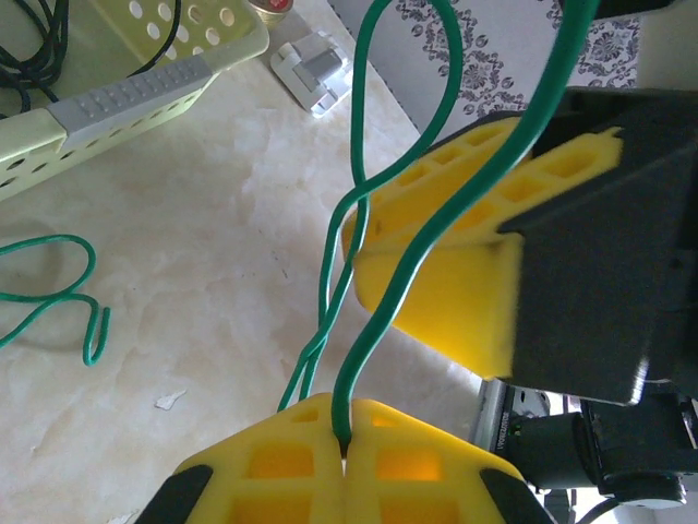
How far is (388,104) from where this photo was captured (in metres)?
0.503

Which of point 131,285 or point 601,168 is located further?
point 131,285

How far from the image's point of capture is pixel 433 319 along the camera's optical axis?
0.094 m

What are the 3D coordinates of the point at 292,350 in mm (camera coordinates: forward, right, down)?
(274, -31, 54)

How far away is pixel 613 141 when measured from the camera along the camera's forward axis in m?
0.087

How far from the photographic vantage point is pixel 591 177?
80 millimetres

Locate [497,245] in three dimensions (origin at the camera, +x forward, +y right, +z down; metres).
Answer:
(0.078, 0.029, -0.004)

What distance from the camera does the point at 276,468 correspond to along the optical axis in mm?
73

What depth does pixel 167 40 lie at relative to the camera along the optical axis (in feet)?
0.803

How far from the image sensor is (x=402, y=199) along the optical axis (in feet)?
0.382

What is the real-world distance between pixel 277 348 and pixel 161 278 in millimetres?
81

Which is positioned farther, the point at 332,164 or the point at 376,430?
the point at 332,164

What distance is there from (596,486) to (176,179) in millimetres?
386

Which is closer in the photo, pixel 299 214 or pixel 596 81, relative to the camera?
pixel 299 214

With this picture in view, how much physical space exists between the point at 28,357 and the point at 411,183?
0.566 feet

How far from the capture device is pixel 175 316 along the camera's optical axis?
0.750 feet

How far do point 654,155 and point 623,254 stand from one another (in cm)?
1.8

